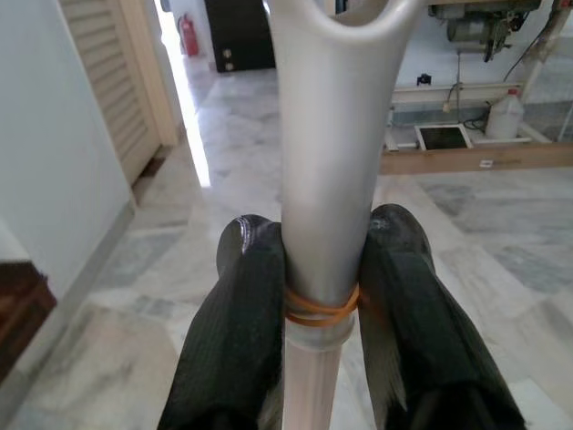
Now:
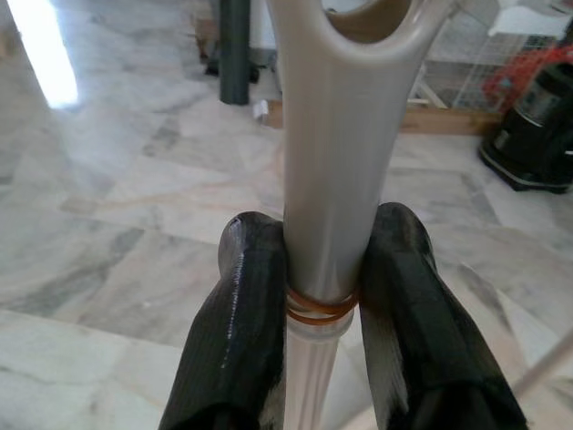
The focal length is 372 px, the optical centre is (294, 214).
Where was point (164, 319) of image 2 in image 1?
hidden
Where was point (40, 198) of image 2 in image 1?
[205, 234]
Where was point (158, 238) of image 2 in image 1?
hidden
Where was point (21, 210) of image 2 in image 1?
[193, 242]
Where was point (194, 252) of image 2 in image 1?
hidden
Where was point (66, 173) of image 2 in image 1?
[220, 217]
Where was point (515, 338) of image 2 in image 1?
out of view
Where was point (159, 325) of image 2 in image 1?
hidden
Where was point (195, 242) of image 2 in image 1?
hidden
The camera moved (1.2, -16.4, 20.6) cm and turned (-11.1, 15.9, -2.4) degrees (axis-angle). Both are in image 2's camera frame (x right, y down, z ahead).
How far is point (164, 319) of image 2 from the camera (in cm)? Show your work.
Match in image 1: hidden, so can't triangulate
Estimated depth ≈ 86.8 cm
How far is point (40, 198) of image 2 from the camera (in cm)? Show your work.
Match in image 1: (205, 234)
Lens distortion: small
Corrected for the turn = (205, 234) rotated by (11.1, -15.9, 2.4) degrees = (84, 153)
Shift in y = 153 - 198 = -45 px
Pixels from centre = 153 - 214 = -61 px
Depth = (focal length × move down - pixels from centre × move ahead) / shift = (372 × (-16.4) - (-61) × 20.6) / (-45) = (-6100.8 - (-1256.6)) / (-45) = -4844.2 / (-45) = 107.6 cm
